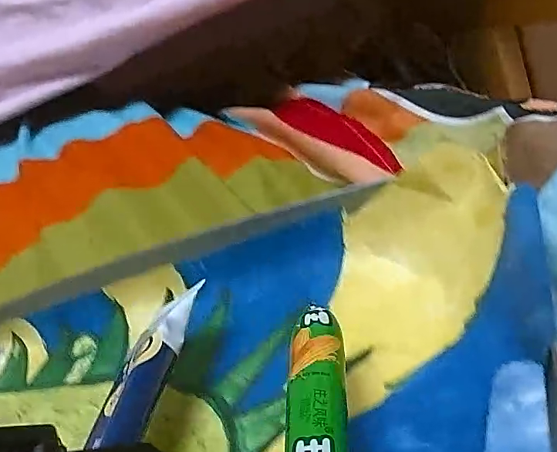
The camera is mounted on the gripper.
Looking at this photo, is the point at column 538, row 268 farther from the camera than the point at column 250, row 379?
no
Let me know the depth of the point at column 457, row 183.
9.3 in
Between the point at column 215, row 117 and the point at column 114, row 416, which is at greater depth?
the point at column 215, row 117
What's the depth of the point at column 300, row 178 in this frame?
14.1 in
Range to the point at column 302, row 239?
11.0 in
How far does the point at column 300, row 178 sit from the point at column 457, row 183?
5.3 in
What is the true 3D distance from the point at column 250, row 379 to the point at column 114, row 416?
2.7 in
